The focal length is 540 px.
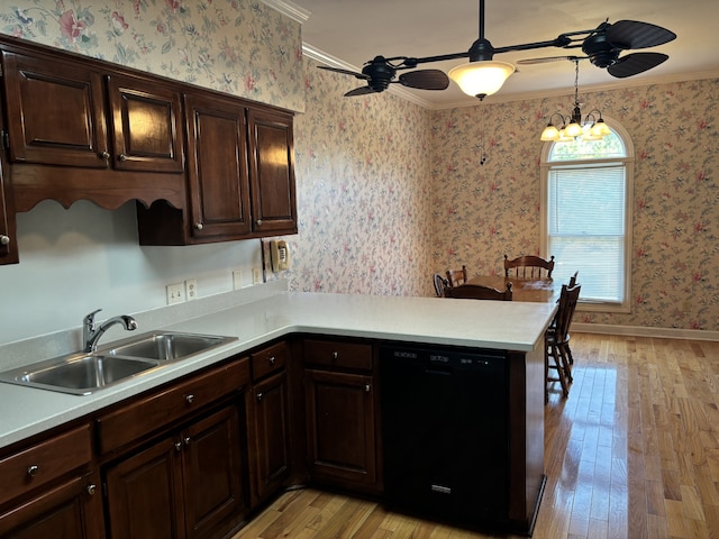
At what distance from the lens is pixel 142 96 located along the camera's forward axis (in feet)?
7.19

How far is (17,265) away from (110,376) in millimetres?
562

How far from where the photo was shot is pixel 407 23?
3572 mm

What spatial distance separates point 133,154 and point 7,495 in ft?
4.20

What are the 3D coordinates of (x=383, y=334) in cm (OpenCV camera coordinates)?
(11, 29, 242)

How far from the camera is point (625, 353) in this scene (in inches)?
205

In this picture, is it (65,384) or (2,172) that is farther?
(65,384)

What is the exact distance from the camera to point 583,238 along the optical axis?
6098 millimetres

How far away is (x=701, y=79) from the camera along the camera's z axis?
17.7 ft

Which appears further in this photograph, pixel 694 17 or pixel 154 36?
pixel 694 17

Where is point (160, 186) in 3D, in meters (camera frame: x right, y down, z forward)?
(-0.85, -0.35, 2.29)

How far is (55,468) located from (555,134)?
4.21 metres

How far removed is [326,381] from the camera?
262 centimetres

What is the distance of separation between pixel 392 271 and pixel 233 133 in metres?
3.12

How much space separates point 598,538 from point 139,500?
188 centimetres

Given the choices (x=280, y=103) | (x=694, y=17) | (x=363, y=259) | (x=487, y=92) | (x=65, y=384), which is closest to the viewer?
(x=65, y=384)

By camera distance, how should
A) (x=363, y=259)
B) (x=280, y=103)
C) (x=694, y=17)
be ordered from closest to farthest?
1. (x=280, y=103)
2. (x=694, y=17)
3. (x=363, y=259)

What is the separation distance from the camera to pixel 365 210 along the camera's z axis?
4.98 meters

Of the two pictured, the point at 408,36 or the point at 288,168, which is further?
the point at 408,36

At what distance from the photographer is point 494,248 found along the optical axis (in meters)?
6.51

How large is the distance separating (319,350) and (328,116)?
2337 millimetres

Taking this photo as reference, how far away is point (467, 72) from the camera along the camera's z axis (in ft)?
7.68

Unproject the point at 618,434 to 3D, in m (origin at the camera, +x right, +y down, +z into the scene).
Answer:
(1.63, 1.04, 3.37)
